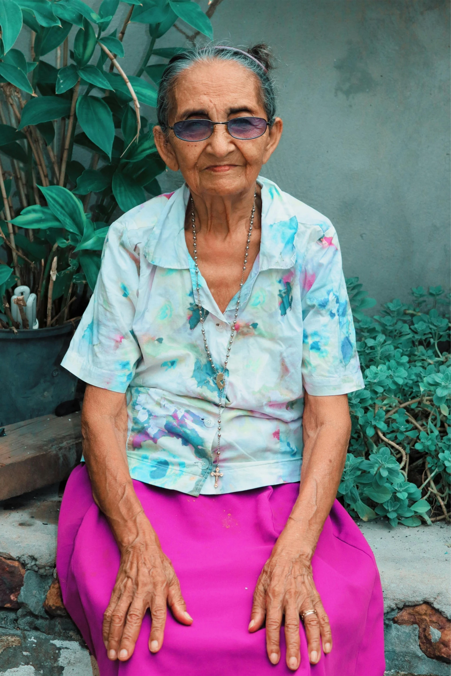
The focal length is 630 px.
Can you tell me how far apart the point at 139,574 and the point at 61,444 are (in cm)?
93

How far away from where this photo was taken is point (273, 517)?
5.76 feet

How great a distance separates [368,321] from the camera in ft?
9.73

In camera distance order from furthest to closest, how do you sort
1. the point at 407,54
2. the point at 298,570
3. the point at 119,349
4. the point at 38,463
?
1. the point at 407,54
2. the point at 38,463
3. the point at 119,349
4. the point at 298,570

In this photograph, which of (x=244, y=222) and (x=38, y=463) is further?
(x=38, y=463)

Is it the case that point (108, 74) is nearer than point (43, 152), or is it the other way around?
point (108, 74)

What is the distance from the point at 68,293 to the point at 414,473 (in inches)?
63.0

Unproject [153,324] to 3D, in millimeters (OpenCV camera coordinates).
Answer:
(-214, -40, 1867)

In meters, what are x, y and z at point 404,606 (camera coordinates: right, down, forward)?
(0.56, 0.84, 1.97)

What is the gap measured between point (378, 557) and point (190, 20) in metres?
1.99

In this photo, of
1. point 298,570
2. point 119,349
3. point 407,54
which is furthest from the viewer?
point 407,54

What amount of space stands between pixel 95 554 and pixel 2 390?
1.08 m

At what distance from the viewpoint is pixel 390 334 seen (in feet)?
10.0

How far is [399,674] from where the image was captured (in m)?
2.03

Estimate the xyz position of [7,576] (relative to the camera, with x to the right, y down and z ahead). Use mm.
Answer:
(-723, 788, 2082)

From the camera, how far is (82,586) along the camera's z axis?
1.62 metres

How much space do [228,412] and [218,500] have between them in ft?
0.85

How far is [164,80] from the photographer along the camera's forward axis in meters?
1.81

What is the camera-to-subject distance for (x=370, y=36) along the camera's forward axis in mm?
2852

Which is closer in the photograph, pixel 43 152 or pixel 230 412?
pixel 230 412

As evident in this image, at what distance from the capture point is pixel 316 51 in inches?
112

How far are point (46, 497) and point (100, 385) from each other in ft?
2.64

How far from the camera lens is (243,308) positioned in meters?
1.86
